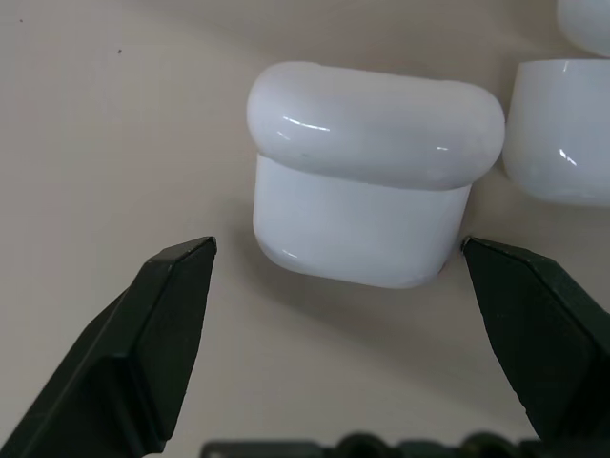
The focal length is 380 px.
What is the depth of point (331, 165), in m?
0.072
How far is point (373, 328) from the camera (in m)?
0.100
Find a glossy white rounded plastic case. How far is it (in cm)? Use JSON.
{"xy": [372, 157], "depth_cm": 6.8}
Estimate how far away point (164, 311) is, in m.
0.067
